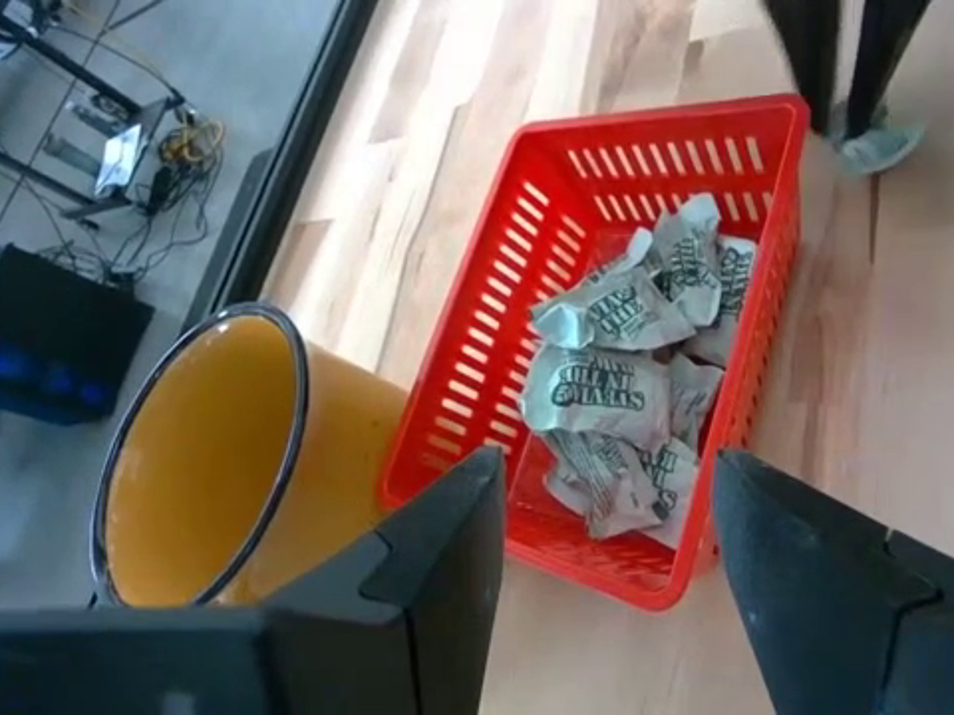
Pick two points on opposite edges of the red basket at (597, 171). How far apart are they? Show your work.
True size ≈ 15.3 cm
Edges: (531, 562), (699, 105)
Size in the image = √((699 - 531)² + (562 - 105)²) = 487 px
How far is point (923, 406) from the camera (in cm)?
19.2
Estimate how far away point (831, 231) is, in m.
0.23
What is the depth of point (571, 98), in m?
0.33
